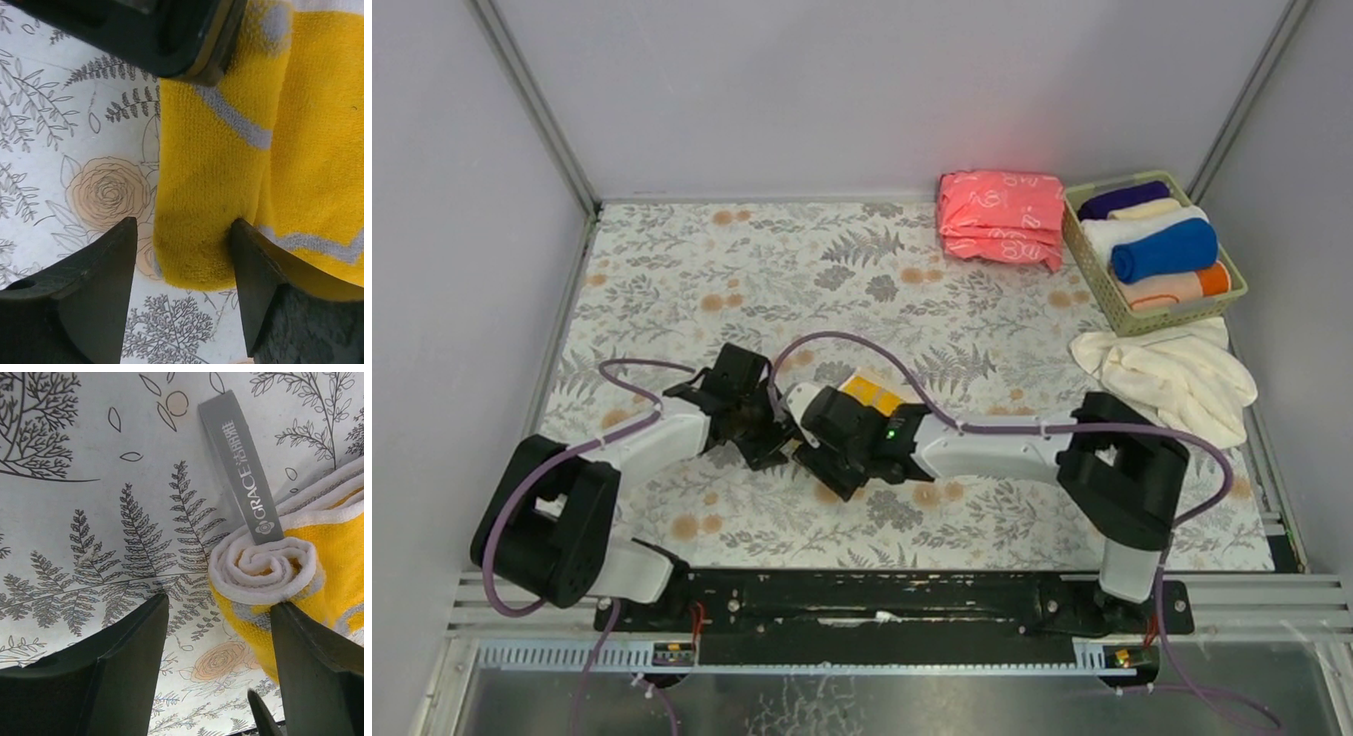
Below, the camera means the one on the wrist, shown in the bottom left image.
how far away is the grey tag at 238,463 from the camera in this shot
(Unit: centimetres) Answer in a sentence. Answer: The distance from the camera to the grey tag at 238,463 is 11.8 centimetres.
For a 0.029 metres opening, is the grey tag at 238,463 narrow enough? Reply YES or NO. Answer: YES.
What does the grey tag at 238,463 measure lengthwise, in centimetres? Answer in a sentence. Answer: The longest side of the grey tag at 238,463 is approximately 5.9 centimetres.
